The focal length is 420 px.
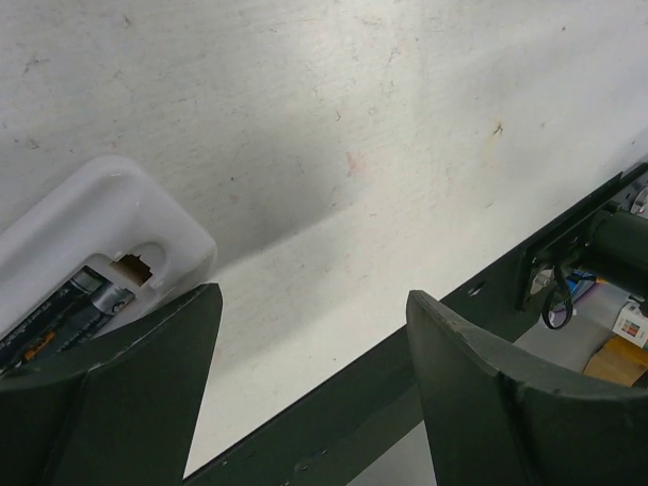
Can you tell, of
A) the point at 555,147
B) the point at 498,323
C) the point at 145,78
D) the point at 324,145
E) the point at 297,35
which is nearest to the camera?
the point at 145,78

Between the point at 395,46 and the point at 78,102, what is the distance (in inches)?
4.44

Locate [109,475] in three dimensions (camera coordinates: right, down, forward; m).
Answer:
(-0.040, 0.043, 0.077)

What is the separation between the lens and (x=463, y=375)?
87 millimetres

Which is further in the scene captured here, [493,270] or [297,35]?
[493,270]

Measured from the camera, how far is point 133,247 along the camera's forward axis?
115 mm

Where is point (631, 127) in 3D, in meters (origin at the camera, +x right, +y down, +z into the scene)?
(0.250, -0.094, 0.336)

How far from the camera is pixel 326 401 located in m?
0.251

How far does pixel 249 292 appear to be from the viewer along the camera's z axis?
0.175 m

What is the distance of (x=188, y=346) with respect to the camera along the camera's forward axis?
11.8cm

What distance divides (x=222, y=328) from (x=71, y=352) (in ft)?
0.294

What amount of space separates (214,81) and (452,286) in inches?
8.17

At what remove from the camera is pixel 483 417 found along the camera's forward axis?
3.00 inches

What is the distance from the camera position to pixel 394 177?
0.196 meters

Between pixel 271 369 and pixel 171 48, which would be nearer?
pixel 171 48

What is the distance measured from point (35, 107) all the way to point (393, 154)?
13.3 cm

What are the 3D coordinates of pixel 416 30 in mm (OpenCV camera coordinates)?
(36, -83, 164)

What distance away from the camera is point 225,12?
12.1cm

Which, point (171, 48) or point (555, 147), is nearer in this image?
point (171, 48)

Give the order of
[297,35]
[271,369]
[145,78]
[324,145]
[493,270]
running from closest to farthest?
[145,78]
[297,35]
[324,145]
[271,369]
[493,270]

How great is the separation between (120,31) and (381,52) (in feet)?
0.300

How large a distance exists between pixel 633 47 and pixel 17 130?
1.136 feet

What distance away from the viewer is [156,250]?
119 mm
